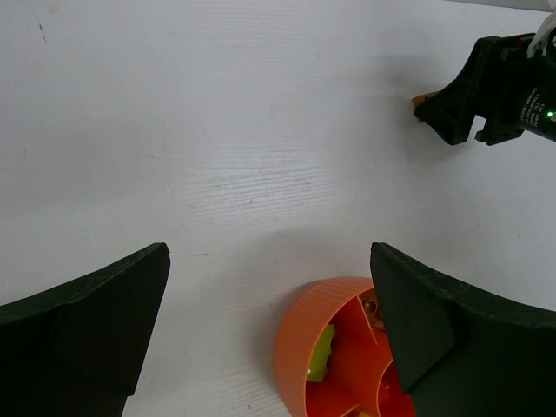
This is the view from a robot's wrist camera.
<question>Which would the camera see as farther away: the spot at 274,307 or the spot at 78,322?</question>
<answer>Probably the spot at 274,307.</answer>
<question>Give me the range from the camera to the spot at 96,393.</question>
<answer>It's 9.3 centimetres away.</answer>
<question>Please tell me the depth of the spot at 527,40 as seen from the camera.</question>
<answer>I'd estimate 28.5 centimetres.</answer>
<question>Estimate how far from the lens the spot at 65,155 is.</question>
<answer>Around 27.8 centimetres.</answer>
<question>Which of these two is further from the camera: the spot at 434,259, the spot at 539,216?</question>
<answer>Farther: the spot at 539,216</answer>
